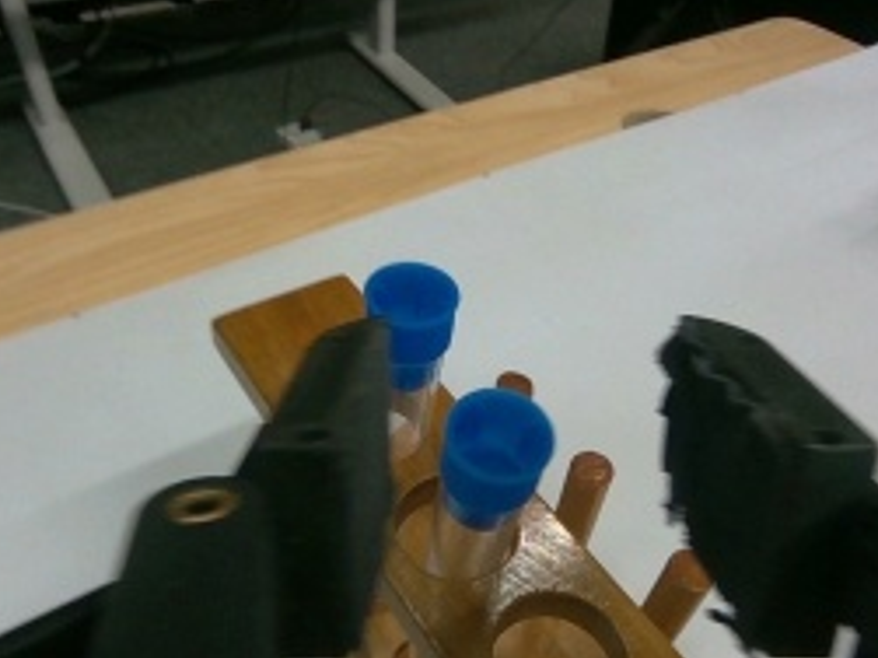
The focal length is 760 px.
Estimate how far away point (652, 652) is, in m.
0.127
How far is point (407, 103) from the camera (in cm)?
168.6
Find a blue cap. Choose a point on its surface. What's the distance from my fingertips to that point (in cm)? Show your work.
Where the fingertips would meet: pixel (526, 405), depth ≈ 11.4 cm
Blue cap: pixel (501, 432), depth ≈ 11.2 cm
Ahead = object depth - fingertip depth = 11.2 - 11.4 = -0.2 cm
Right of the fingertips ≈ -0.4 cm
Down from the fingertips ≈ 0.4 cm
Distance = sqrt(ahead^2 + right^2 + down^2) = sqrt((-0.2)^2 + (-0.4)^2 + 0.4^2) = 0.6 cm
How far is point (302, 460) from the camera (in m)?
0.074
